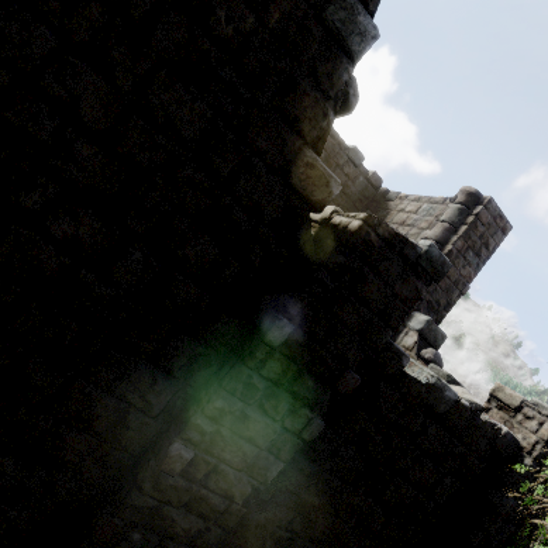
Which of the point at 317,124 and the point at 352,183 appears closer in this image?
the point at 317,124

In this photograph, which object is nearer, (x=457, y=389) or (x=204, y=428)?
(x=204, y=428)

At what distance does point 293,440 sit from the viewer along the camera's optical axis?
518 cm

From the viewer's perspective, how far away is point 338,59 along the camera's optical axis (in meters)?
4.69

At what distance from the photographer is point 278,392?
496 centimetres

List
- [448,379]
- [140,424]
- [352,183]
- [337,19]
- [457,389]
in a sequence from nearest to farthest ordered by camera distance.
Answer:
[337,19] → [140,424] → [457,389] → [448,379] → [352,183]

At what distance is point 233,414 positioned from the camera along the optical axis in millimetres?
4839

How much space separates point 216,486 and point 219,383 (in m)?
1.17

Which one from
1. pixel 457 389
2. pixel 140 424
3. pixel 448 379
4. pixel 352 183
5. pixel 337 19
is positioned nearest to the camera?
pixel 337 19

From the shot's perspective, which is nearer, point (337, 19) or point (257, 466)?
point (337, 19)

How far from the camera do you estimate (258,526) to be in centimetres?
575

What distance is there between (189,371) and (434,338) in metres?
7.56

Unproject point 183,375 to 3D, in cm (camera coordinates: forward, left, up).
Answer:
(497, 97, -111)

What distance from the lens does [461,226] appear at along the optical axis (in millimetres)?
11493

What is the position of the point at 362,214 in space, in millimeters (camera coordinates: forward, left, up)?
(4903, -980, 647)

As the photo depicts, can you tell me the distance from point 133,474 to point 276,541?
2335 millimetres

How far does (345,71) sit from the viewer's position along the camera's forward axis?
4.75 m

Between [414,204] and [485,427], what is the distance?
875cm

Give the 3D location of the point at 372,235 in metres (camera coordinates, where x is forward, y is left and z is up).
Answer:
(4.89, -1.09, 0.41)

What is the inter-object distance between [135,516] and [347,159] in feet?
42.3

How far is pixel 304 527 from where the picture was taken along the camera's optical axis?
238 inches

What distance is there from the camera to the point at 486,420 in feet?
22.1

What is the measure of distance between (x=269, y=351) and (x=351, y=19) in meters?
3.54
